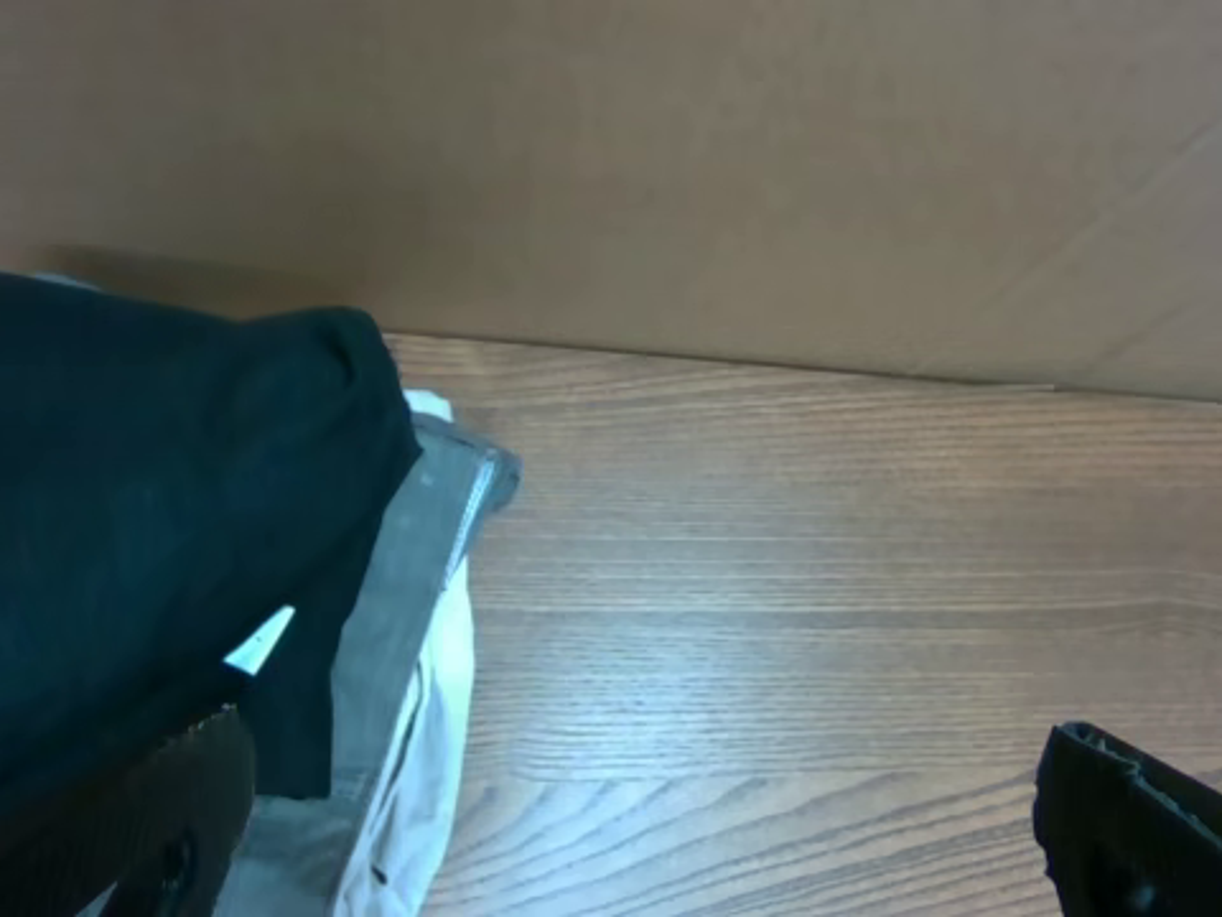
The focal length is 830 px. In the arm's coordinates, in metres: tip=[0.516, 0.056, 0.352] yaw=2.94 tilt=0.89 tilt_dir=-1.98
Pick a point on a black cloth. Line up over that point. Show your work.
Black cloth: pixel (123, 462)
Spot straight below the gripper: (462, 796)
Error right in the picture ≈ -0.137 m
Error up in the picture ≈ 0.105 m
Picture right, in the arm's axes = (cos(yaw), sin(yaw)) = (cos(2.94), sin(2.94)) = (-0.980, 0.200)
Picture up, in the arm's axes = (-sin(yaw), cos(yaw)) = (-0.200, -0.980)
Move = error right × picture right + error up × picture up = -0.137 × (-0.980, 0.200) + 0.105 × (-0.200, -0.980) = (0.113, -0.130) m
Target = tip + move = (0.516, 0.056) + (0.113, -0.130) = (0.629, -0.074) m
Distance to move = √(0.113² + (-0.130)²) = 0.172 m
Lined up to begin with (within 0.02 m)? 0.172 ≥ 0.02, so no
